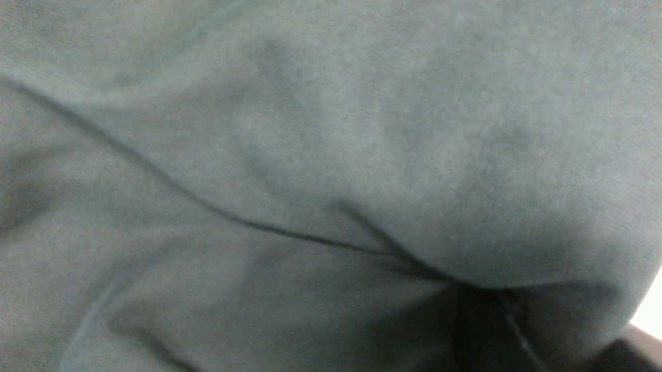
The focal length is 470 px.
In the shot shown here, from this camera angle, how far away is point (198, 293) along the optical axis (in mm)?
124

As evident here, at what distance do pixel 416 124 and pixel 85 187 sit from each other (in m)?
0.086

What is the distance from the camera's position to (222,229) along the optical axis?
0.123m

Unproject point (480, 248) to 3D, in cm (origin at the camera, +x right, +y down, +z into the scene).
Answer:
(3.0, 1.2, 10.0)

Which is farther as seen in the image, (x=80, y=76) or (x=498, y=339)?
(x=80, y=76)

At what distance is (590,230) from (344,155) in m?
0.052

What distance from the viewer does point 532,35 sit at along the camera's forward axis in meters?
0.094

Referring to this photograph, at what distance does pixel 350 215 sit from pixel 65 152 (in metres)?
0.075

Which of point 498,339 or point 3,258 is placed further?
point 3,258

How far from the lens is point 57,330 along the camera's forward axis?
12.6 centimetres

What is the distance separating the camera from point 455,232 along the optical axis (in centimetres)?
10.0

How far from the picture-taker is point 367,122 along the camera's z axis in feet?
0.331

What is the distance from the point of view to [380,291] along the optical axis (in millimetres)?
118

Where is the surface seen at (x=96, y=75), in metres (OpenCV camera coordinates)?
(-0.059, -0.029, 0.113)

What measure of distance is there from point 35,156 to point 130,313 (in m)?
0.047

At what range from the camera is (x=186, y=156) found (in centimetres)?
11.5

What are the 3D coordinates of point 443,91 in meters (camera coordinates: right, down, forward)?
(0.022, -0.022, 0.098)

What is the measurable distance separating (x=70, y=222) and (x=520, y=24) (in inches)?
4.65

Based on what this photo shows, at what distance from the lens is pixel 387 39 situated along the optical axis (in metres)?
0.099

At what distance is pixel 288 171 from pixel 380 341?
0.164 feet
